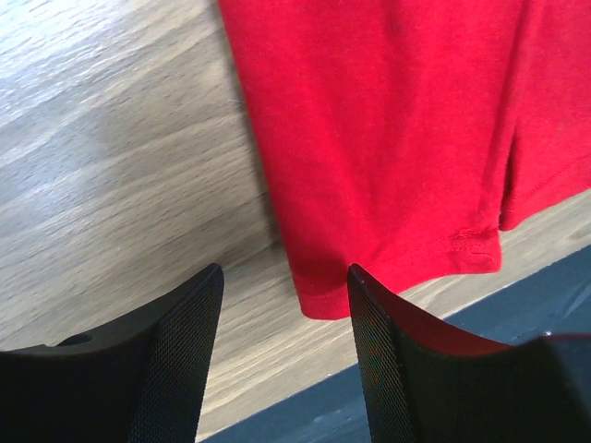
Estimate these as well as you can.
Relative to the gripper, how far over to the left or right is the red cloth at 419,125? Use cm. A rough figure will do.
Probably 5 centimeters right.
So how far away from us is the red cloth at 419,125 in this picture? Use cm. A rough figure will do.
Looks like 14 centimeters.
